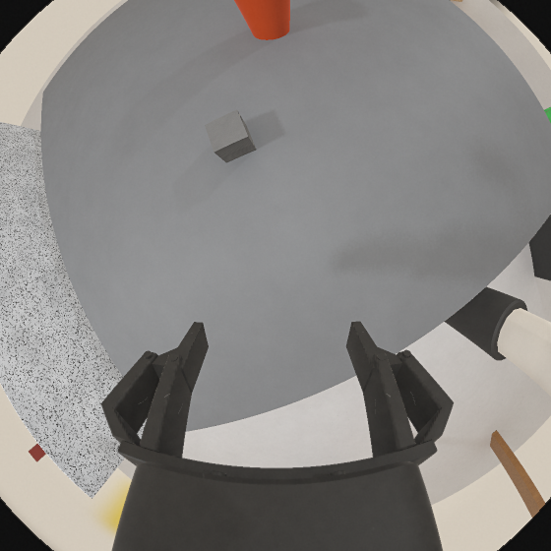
How much distance lies between pixel 451,336 and the block @ 229,137, point to point? (Unit: mm)
Answer: Close to 1449 mm.
How much distance lies between pixel 184,182 and pixel 88,122, point to point? (Unit: mm)
Answer: Close to 279 mm.
How much distance lies between pixel 469,352 and pixel 488,372, point to point? (Unit: mm)
Answer: Close to 389 mm.
How much distance lies between pixel 53,302 and pixel 395,293, point to point? (Unit: mm)
Answer: Close to 635 mm.
What distance is the block @ 229,137 from the camera at? (Unit: mm)
Answer: 165 mm, roughly.
Find the depth of pixel 488,372. (Unit: mm)
Answer: I'd say 973 mm.
Distance of pixel 184,182 from the lens? (Unit: mm)
Answer: I'd say 211 mm.
What's the z-distance of pixel 469,352 from the camera? (Unit: mm)
Answer: Estimated at 978 mm.
